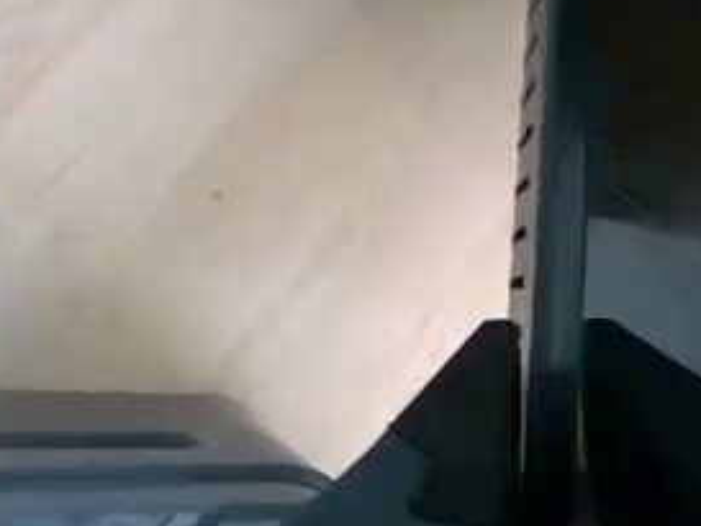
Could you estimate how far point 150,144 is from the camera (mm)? 261 millimetres
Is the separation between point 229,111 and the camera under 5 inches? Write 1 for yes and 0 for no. 0
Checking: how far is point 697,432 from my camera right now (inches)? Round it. 3 inches
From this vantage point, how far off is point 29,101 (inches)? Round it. 10 inches
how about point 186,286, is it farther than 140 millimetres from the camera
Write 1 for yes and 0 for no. 1
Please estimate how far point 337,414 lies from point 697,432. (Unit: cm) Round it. 22 centimetres
